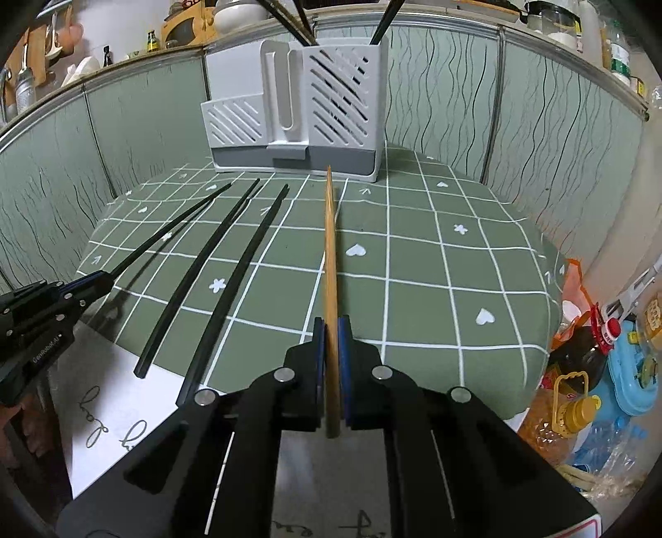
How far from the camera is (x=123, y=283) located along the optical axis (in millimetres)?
181

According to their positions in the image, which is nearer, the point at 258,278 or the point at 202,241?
the point at 258,278

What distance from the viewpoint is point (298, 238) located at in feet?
0.69

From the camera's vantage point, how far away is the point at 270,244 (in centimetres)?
20.8

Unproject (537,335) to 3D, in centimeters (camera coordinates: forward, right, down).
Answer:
(13.2, 15.1, 5.1)

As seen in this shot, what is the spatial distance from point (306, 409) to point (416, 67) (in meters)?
0.63

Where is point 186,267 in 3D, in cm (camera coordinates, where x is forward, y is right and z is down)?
(19.2, -12.0, 0.2)

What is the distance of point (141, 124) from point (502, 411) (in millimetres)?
942

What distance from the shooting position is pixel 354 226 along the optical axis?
0.727 feet

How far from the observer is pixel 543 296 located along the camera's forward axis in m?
0.15

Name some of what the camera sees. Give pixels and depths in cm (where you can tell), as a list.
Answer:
- holder (306,111): 25.3 cm
- wooden chopstick (329,240)

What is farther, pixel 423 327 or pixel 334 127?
pixel 334 127

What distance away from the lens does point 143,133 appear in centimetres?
54.8

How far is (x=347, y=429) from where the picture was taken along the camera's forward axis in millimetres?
107

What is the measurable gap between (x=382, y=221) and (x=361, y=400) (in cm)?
18.0

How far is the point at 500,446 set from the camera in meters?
0.04

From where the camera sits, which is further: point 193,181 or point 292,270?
point 193,181

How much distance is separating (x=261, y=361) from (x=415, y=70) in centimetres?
61.2
